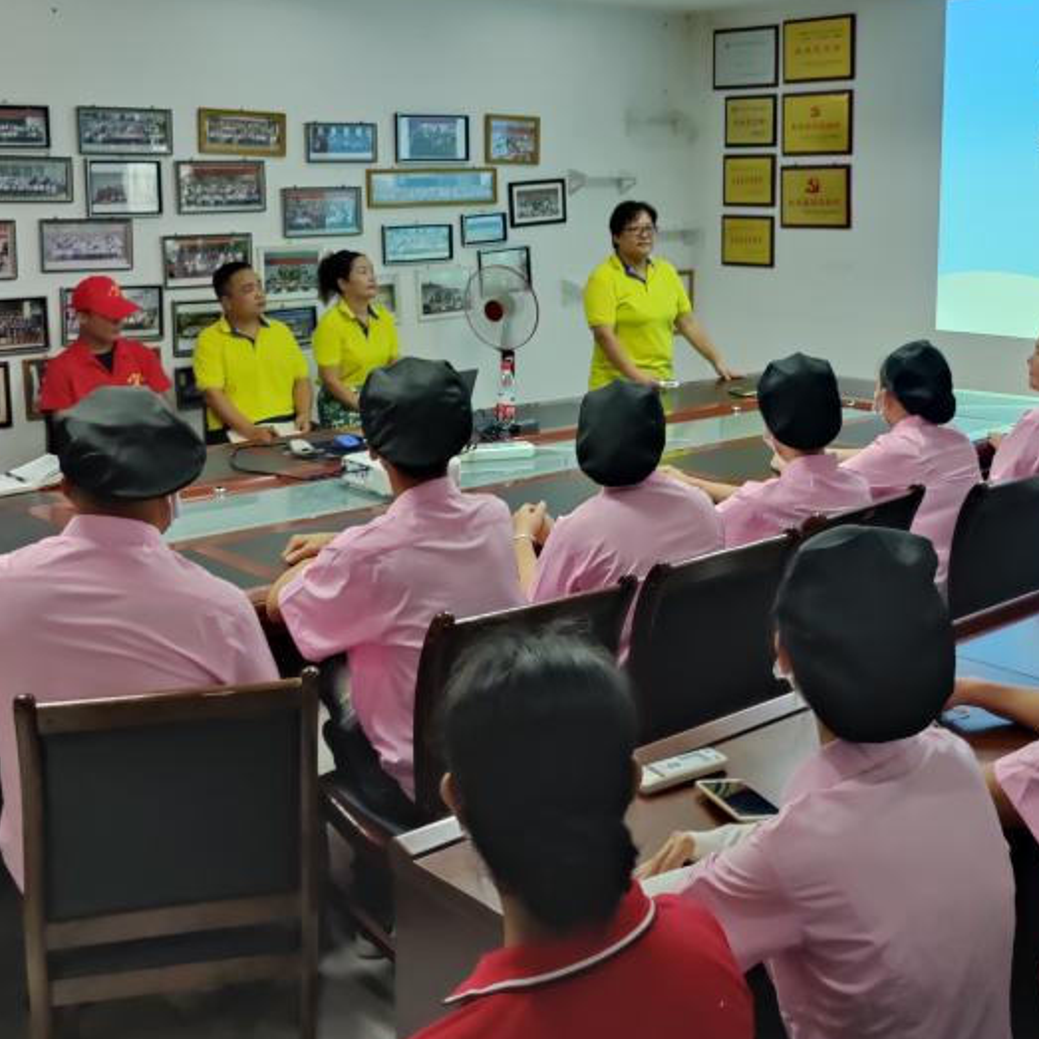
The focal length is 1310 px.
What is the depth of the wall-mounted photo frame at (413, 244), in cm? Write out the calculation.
Edges: (381, 246), (453, 241)
Physical size ≈ 38.7 cm
Size in the image = √((453 − 381)² + (246 − 241)²) = 72 px
Depth = focal length × physical size ÷ size in the image = 1310 × 38.7 ÷ 72 = 704.1 cm
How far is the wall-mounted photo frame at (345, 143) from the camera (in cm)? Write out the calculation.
Edges: (303, 142), (378, 142)
Physical size ≈ 37.7 cm
Size in the image = 378 − 303 = 75 px
Depth = focal length × physical size ÷ size in the image = 1310 × 37.7 ÷ 75 = 658.5 cm
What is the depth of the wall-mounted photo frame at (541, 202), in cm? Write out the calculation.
Edges: (508, 202), (568, 202)
Physical size ≈ 34.2 cm
Size in the image = 568 − 508 = 60 px
Depth = focal length × physical size ÷ size in the image = 1310 × 34.2 ÷ 60 = 746.7 cm
